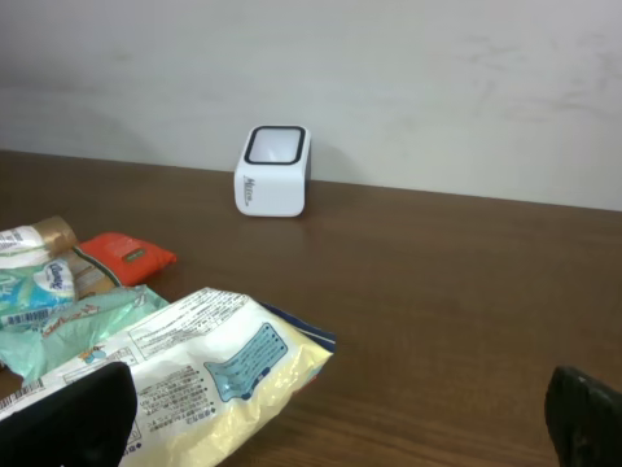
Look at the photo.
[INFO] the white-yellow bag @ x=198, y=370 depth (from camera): 277 millimeters
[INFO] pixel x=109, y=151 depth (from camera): 769 millimeters
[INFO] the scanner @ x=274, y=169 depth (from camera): 534 millimeters
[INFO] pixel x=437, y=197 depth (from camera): 596 millimeters
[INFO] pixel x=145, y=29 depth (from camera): 642 millimeters
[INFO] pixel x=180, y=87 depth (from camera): 667 millimeters
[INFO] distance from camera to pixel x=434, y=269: 440 millimeters
